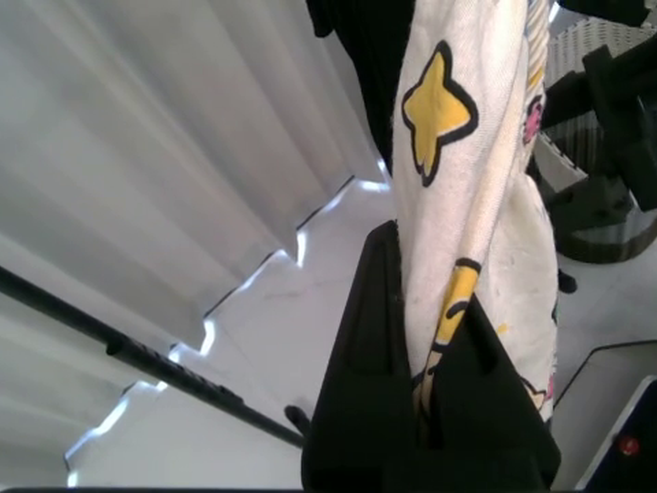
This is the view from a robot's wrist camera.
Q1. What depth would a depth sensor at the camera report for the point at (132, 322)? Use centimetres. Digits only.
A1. 131

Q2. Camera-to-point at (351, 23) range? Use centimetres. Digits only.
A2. 61

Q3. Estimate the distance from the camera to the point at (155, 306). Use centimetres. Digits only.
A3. 135

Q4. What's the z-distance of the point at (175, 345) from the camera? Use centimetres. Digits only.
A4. 145

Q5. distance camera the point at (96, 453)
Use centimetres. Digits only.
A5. 139

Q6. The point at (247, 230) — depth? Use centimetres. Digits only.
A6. 148

